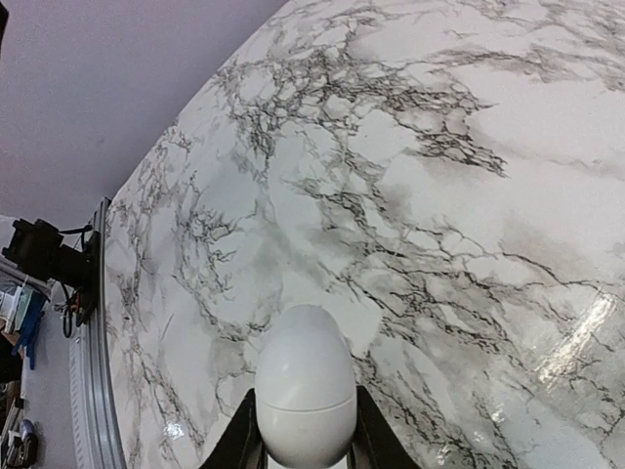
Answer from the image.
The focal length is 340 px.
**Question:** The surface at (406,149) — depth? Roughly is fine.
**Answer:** Its depth is about 21 centimetres.

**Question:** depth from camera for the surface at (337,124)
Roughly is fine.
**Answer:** Maybe 27 centimetres.

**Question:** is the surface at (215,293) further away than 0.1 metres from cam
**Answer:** Yes.

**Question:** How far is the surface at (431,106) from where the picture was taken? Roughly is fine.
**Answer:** Close to 22 centimetres.

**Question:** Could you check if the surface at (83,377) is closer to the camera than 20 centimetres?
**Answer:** No.

